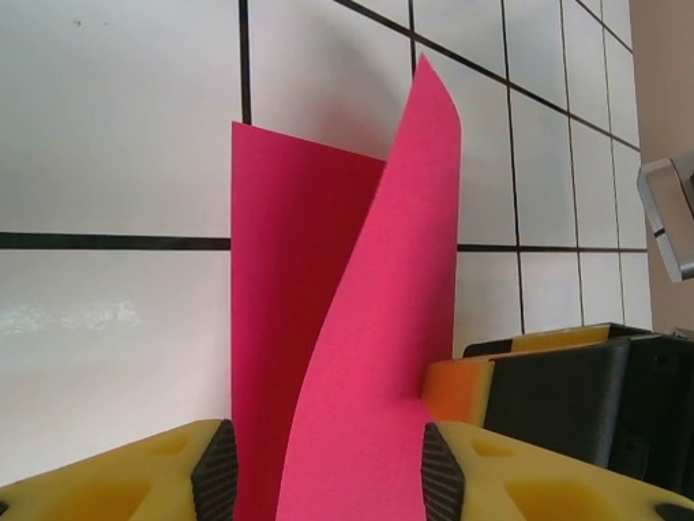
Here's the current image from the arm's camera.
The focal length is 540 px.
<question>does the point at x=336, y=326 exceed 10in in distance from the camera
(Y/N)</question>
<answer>N.</answer>
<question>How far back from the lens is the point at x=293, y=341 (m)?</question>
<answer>Around 0.19m.</answer>
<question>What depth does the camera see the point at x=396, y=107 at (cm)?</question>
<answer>Its depth is about 24cm.</answer>
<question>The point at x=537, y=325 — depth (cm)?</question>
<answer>Estimated at 34cm.</answer>
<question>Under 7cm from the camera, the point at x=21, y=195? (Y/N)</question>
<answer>N.</answer>
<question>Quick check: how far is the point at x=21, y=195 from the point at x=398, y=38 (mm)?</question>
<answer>Estimated: 179mm.</answer>
